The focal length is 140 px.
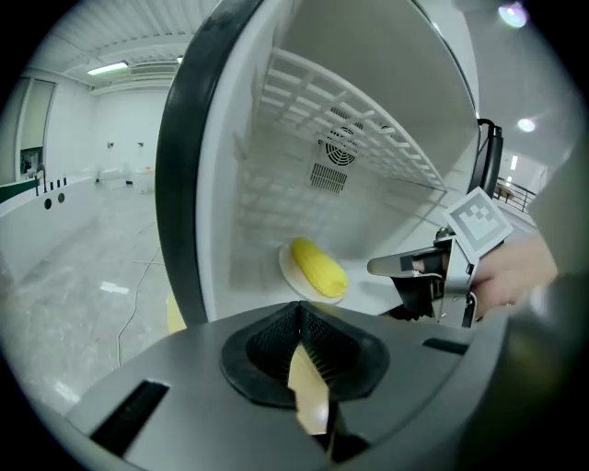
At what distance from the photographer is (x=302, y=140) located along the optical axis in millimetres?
234

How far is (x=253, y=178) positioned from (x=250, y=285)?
0.19 metres

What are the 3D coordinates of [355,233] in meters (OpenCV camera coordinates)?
(0.170, -0.005, 0.379)

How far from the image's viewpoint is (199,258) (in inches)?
2.62

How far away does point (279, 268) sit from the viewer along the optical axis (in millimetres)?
253

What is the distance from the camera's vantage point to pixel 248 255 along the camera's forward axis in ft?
0.85

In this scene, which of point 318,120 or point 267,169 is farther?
point 267,169

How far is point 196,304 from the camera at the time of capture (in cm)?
7.9

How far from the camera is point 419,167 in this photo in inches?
6.59

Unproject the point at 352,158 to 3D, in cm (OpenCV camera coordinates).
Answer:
(12.3, -16.9, 27.3)

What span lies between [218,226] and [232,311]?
0.407 ft

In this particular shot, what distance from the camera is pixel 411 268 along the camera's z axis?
0.456 ft

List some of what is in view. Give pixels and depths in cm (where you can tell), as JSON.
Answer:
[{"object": "small white plate", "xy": [285, 263], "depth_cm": 26.1}, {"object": "wire shelf", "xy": [354, 114]}]

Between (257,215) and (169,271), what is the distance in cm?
22.2

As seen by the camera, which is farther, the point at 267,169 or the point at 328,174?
the point at 328,174

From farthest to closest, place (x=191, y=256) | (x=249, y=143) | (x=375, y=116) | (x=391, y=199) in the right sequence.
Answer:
(x=391, y=199) > (x=249, y=143) > (x=375, y=116) > (x=191, y=256)

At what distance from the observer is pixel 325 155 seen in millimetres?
259

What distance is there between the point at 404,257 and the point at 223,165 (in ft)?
0.67
